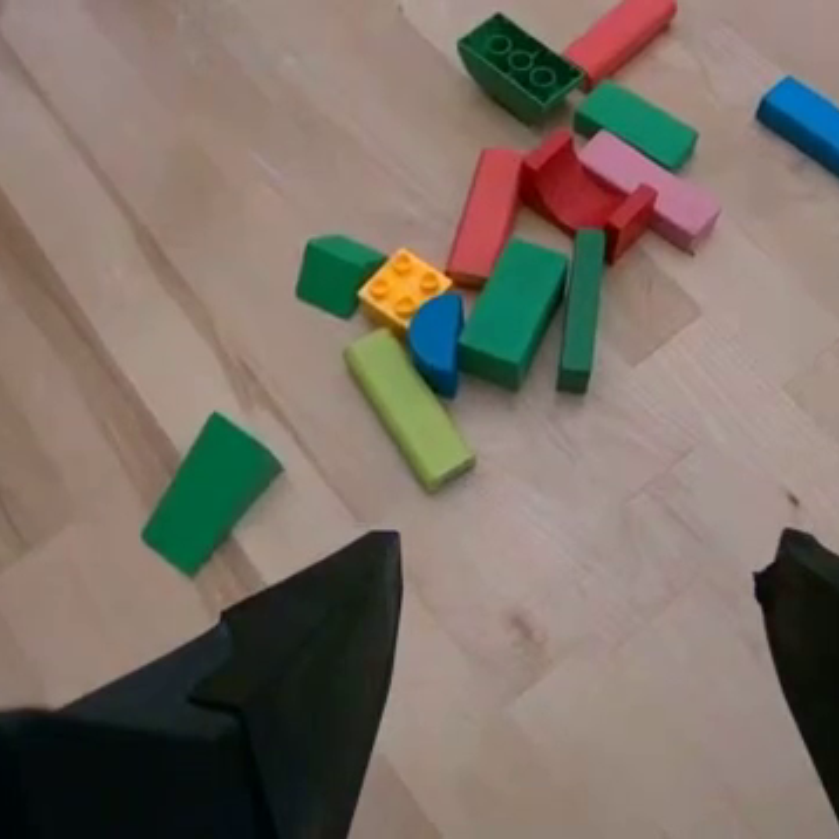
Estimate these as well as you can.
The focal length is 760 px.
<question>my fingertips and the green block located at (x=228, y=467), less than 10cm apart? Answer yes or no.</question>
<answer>No</answer>
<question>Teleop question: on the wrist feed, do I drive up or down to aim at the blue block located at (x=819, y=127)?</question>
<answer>up</answer>
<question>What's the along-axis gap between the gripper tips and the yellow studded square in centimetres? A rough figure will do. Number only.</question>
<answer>26</answer>
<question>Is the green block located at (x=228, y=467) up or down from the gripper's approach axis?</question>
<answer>down</answer>
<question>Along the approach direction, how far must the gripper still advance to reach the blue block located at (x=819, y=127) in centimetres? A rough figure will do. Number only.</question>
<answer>32</answer>
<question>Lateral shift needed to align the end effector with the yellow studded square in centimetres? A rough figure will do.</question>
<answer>left 6</answer>
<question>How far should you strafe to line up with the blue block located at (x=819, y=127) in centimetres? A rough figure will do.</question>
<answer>right 14</answer>
